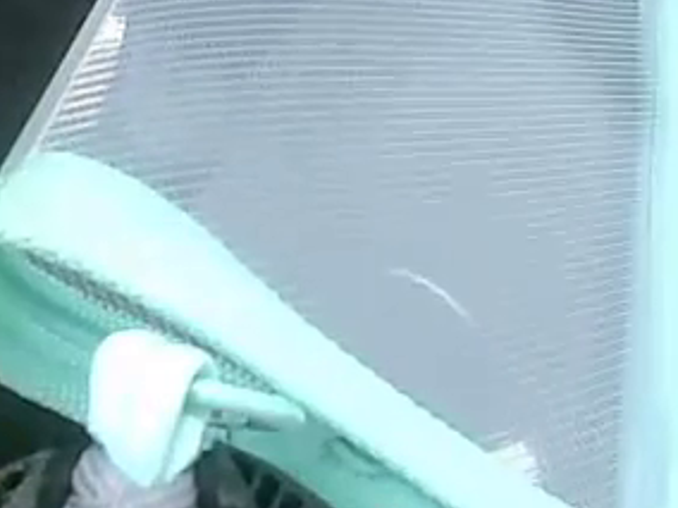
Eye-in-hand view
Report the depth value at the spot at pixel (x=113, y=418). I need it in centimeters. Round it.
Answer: about 11 cm
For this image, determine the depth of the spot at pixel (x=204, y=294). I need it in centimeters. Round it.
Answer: about 13 cm
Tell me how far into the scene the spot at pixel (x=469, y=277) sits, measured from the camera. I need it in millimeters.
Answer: about 214 mm
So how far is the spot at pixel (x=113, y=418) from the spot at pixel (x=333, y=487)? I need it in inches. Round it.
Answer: about 2 in
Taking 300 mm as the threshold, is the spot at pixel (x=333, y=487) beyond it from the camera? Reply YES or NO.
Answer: NO
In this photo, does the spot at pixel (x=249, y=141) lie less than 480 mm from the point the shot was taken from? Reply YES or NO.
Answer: YES
